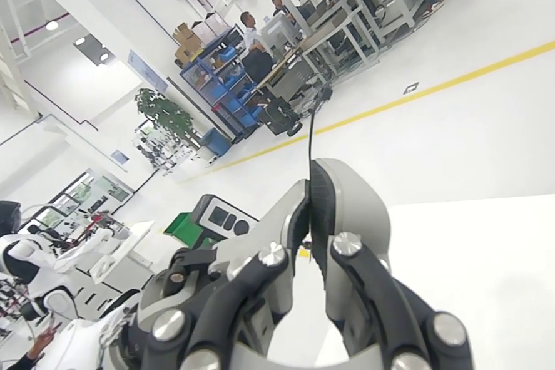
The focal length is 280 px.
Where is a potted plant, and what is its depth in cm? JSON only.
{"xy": [163, 112], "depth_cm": 504.8}
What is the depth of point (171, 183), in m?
5.89
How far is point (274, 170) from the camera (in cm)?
315.9
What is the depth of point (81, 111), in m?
6.00
